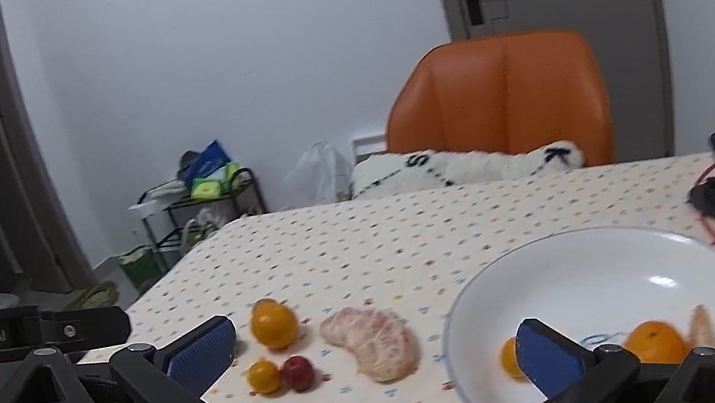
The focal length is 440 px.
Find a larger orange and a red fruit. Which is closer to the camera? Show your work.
Larger orange: pixel (274, 325), depth: about 32.7 cm
Red fruit: pixel (296, 372), depth: about 28.8 cm
Comparison: 28.8 < 32.7
Answer: red fruit
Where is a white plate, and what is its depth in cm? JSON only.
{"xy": [587, 282], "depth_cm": 29.4}
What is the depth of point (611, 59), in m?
1.465
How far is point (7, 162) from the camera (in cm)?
207.5
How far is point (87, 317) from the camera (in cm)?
16.7
